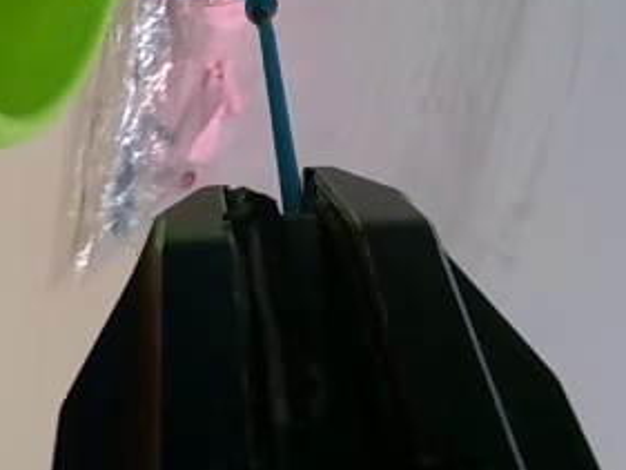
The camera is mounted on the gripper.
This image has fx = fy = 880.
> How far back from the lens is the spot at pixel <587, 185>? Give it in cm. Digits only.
70.4
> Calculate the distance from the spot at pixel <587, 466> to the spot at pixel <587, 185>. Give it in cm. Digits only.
66.9
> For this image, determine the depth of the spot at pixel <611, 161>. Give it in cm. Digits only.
69.5
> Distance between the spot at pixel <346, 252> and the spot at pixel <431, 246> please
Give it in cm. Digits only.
0.7
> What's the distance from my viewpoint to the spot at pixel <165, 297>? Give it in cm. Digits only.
6.9
